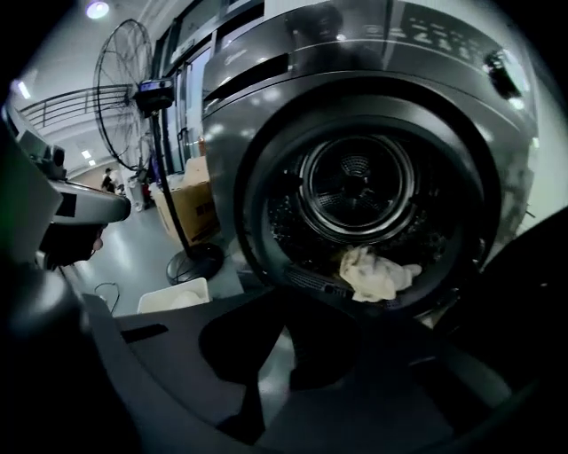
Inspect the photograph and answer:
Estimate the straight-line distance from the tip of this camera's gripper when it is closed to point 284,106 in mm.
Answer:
186

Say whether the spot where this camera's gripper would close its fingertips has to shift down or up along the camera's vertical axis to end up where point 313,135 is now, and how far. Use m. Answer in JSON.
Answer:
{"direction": "up", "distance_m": 0.157}

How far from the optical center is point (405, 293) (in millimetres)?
226

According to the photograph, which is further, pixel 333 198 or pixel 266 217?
pixel 333 198

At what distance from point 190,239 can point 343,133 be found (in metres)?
1.19

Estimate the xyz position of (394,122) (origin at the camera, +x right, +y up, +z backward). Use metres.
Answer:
(0.112, 0.104, -0.098)

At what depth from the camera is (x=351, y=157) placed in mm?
525

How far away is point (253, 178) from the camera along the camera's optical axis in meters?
0.21

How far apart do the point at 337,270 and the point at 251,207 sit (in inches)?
15.64

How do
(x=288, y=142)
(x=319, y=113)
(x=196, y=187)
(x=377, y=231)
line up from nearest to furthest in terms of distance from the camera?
1. (x=319, y=113)
2. (x=288, y=142)
3. (x=377, y=231)
4. (x=196, y=187)

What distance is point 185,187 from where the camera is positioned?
0.82m

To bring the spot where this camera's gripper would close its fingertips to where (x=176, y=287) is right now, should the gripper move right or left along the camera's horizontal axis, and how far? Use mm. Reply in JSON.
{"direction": "left", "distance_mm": 519}

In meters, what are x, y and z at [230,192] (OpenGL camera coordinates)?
(-0.106, 0.055, -0.236)

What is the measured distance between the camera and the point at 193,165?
1.12 meters

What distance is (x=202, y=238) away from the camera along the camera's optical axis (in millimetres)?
1047

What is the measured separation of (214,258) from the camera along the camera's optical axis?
2.701 feet

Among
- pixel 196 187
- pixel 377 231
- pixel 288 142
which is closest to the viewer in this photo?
pixel 288 142

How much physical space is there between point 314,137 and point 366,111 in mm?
66

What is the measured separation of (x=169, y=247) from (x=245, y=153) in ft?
4.26

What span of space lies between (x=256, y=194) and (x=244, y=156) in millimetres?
65

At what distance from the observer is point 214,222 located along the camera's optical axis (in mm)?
1146

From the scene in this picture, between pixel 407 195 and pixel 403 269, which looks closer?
pixel 403 269

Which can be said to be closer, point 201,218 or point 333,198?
point 333,198

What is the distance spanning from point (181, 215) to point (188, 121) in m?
1.84

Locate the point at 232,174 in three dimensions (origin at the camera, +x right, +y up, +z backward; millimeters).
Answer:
(-94, 82, -212)

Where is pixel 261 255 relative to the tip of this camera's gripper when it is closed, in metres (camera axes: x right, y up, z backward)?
(-0.053, -0.025, -0.194)

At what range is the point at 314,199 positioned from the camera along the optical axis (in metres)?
0.66
